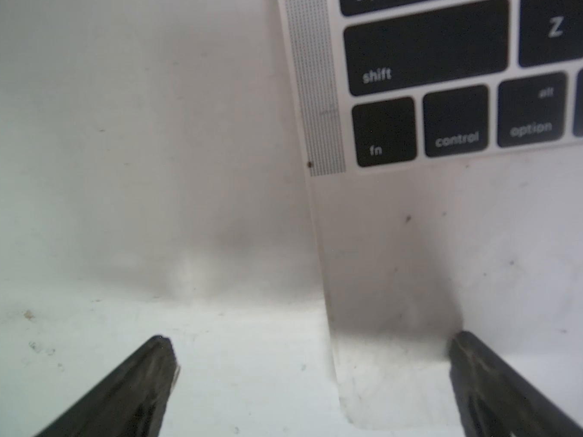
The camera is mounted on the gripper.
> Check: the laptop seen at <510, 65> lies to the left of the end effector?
No
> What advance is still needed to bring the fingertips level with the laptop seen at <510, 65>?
Approximately 1.1 centimetres.
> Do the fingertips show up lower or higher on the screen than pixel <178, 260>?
Lower.
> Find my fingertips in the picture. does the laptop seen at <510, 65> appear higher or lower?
Higher.
